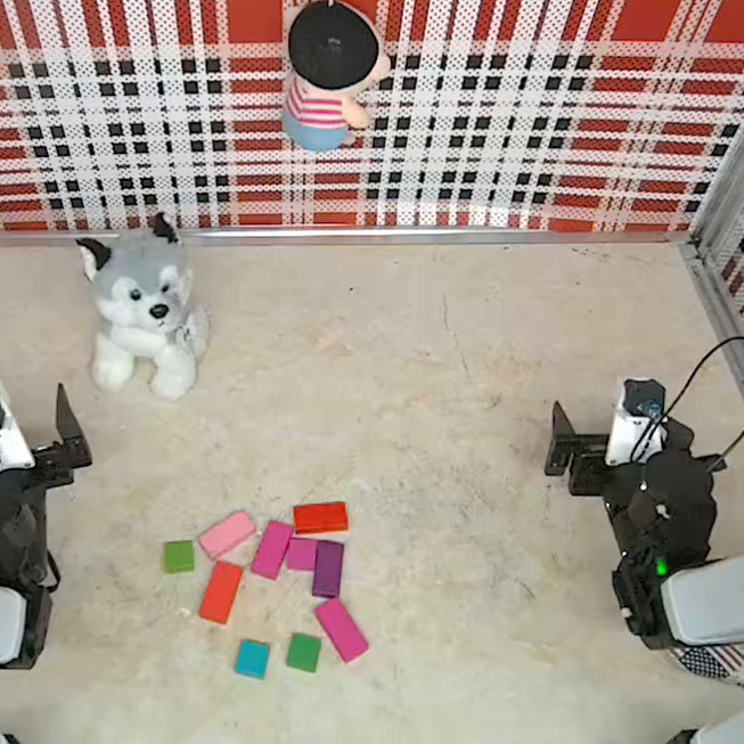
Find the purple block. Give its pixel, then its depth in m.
(327, 574), 0.913 m
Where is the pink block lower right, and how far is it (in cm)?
(337, 620), 87.7 cm
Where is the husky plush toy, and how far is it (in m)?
(153, 321), 0.946 m
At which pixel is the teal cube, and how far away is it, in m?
(253, 657), 0.863 m
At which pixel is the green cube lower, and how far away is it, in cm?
(303, 652), 85.7 cm
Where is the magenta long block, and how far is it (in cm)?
(272, 545), 93.7 cm
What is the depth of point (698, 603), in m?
0.653
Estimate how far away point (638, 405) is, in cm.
78.7
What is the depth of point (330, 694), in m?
0.833
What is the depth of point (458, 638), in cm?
86.8
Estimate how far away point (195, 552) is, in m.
0.930
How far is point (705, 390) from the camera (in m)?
1.072
